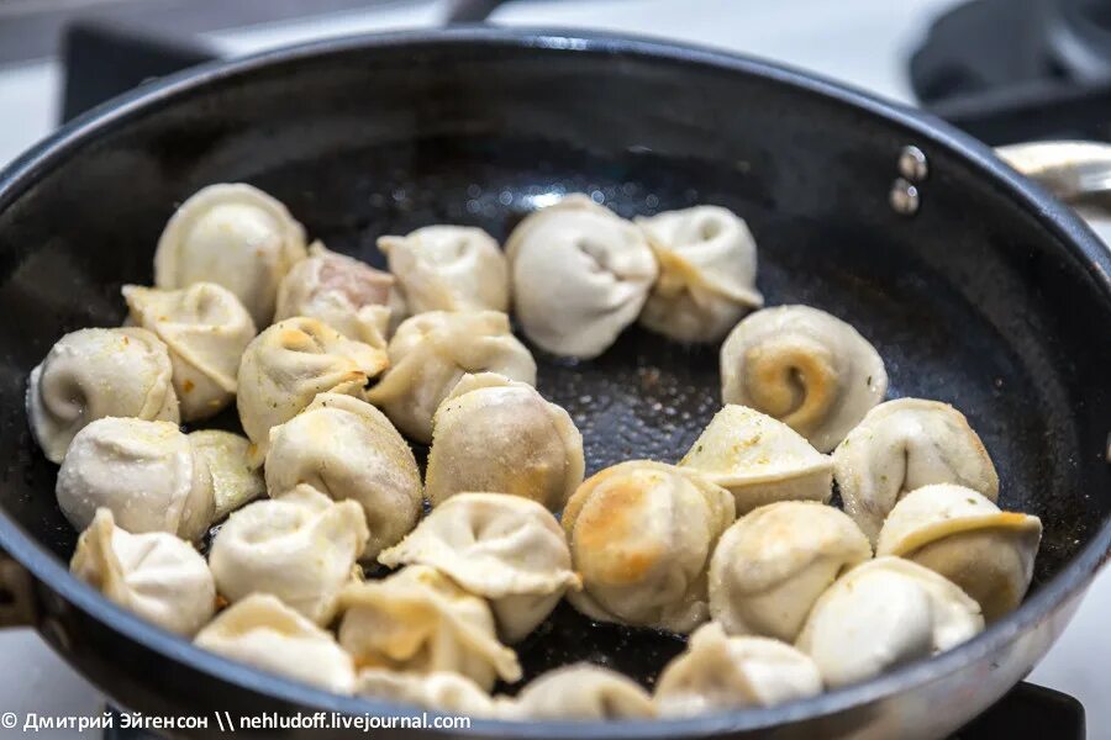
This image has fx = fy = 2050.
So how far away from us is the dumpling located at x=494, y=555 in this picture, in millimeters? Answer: 467 millimeters
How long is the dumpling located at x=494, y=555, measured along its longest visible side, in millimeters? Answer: 39 millimeters
